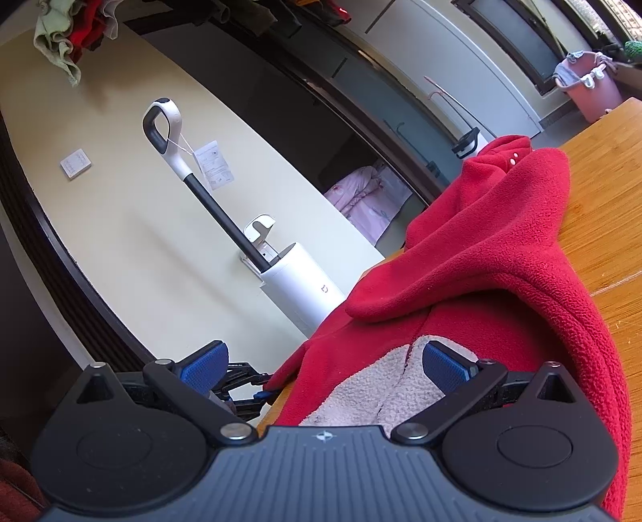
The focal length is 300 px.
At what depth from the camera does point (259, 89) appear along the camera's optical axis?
7.644ft

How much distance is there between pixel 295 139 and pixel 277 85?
560 millimetres

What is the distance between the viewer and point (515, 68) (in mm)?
1460

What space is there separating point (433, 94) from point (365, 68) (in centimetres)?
60.7

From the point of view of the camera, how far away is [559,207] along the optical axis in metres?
0.169

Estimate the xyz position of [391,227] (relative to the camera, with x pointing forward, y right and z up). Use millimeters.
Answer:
(2226, 512, 346)

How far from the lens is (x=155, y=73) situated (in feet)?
2.856

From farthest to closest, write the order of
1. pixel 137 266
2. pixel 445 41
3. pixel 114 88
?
pixel 445 41 > pixel 114 88 > pixel 137 266

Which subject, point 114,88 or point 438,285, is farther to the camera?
point 114,88

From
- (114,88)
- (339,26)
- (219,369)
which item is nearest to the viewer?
(219,369)

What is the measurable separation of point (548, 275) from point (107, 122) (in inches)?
45.85

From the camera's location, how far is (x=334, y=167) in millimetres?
2389

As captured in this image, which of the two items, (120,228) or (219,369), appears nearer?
(219,369)

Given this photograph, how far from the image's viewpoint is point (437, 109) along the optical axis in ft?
6.562

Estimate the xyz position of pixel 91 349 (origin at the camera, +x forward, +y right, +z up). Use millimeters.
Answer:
(709, -734, -243)

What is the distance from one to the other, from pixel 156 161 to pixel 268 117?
6.306 feet

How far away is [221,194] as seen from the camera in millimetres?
858

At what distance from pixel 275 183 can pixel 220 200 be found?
206 millimetres

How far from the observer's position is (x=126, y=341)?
0.582m

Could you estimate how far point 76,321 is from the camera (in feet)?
2.223

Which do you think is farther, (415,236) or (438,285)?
(415,236)

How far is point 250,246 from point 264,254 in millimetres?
190

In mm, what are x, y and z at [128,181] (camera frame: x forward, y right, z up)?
(717, -578, 270)
